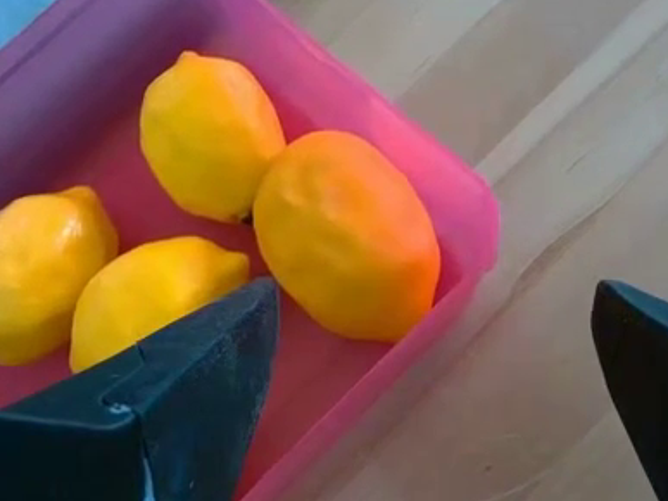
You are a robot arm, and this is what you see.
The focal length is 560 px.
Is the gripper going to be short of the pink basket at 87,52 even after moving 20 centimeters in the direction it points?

No

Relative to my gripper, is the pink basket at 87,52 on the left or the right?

Left

